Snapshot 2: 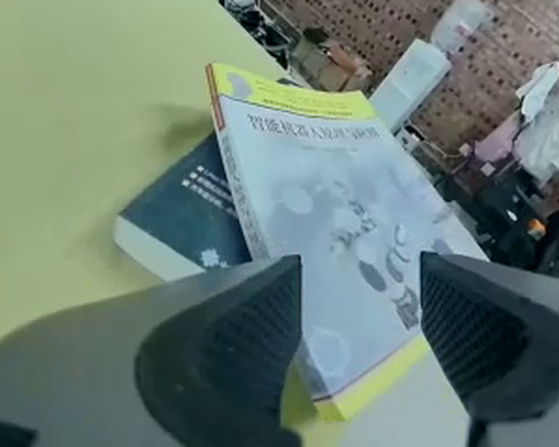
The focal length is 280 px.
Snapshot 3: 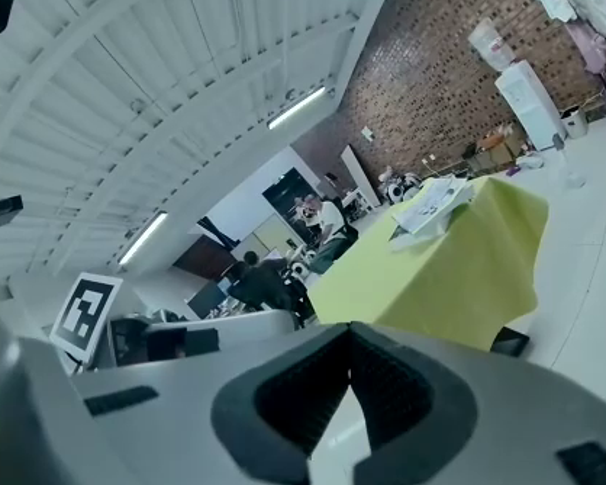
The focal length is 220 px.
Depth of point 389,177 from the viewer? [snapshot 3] 422.0 cm
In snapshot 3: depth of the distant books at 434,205 47.3 cm
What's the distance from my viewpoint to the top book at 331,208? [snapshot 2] 19.8 cm
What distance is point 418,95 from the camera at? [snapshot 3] 235.6 cm
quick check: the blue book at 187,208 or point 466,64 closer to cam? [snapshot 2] The blue book at 187,208
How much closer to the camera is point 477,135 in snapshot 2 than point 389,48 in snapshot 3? 38.9 cm
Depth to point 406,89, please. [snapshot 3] 245.2 cm
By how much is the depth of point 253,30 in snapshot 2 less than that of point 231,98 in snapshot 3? 75.5 cm
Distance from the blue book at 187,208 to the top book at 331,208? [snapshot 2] 9.3 cm
